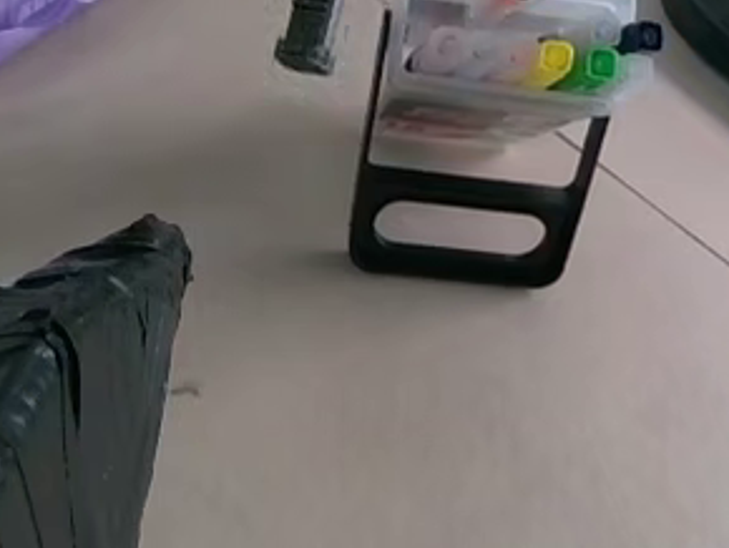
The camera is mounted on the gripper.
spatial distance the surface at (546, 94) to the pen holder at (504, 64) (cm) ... 1.4
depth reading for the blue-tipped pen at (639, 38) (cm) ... 23.1
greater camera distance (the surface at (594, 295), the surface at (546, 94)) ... surface at (594, 295)
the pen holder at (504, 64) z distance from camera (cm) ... 24.6
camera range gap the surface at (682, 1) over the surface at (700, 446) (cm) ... 20.3
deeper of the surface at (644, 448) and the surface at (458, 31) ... surface at (644, 448)
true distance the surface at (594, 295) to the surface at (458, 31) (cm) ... 14.8
